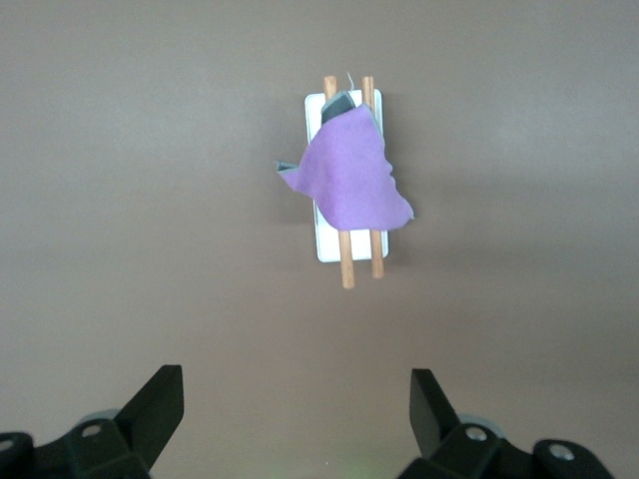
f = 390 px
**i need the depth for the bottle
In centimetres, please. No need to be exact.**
Not found

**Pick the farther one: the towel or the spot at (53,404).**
The spot at (53,404)

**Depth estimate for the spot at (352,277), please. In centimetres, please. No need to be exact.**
47 cm

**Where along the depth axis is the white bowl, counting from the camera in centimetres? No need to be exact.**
No white bowl in this image

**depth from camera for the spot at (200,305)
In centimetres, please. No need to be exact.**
61 cm

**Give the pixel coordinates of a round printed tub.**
Not in the image

